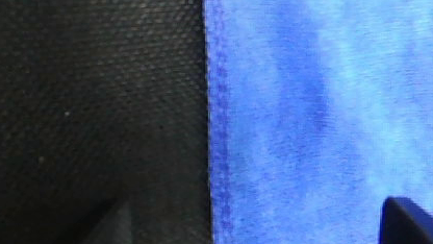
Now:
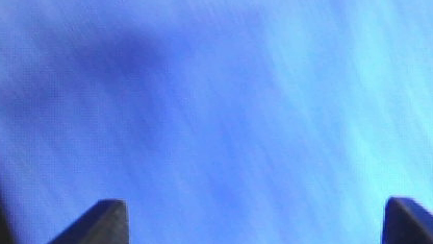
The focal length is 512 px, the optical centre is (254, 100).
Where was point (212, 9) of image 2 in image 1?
out of view
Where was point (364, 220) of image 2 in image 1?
out of view
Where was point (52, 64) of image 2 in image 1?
out of view
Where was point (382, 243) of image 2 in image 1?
on the gripper
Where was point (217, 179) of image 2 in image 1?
out of view
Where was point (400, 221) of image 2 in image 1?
on the gripper
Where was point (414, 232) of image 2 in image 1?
on the gripper
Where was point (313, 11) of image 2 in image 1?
out of view
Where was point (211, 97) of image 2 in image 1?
out of view
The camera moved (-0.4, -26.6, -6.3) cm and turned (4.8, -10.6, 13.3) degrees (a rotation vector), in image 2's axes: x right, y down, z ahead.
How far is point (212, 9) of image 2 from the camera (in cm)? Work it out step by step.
Same point in image 1: out of view, so can't triangulate
Depth ≈ 18.3 cm
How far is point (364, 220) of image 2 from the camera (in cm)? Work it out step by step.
Same point in image 1: out of view, so can't triangulate
Depth ≈ 20.6 cm
